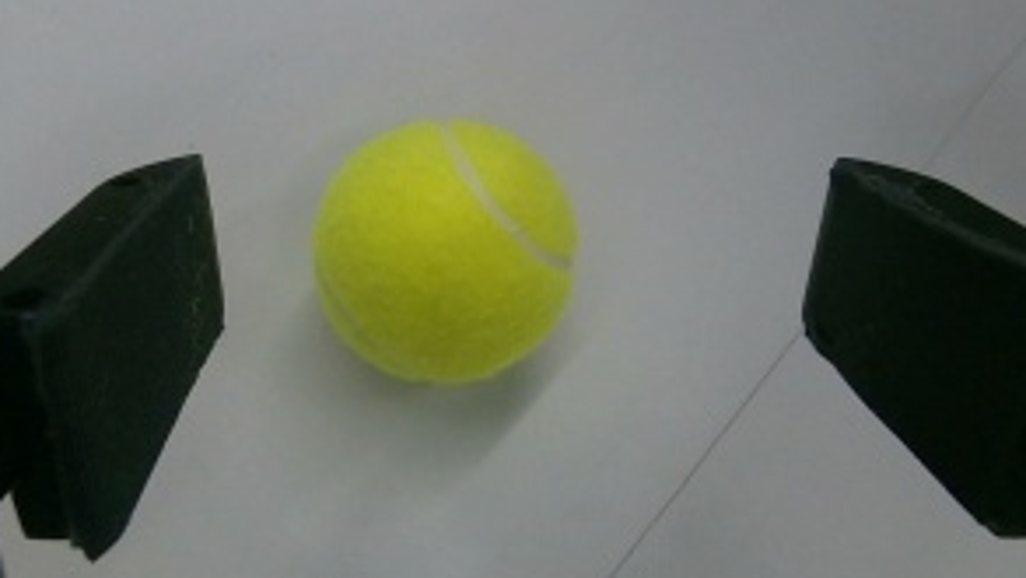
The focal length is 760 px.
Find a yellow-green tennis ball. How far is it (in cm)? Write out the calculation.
Pixel: (446, 232)
Edges: (444, 120), (444, 380)
Size in pixels = 380 - 120 = 260 px
True size ≈ 6.1 cm
Distance = focal length · true size / size in pixels = 760 · 6.1 / 260 = 17.8 cm
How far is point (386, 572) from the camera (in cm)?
18.7
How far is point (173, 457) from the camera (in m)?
0.190
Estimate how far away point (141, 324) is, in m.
0.083
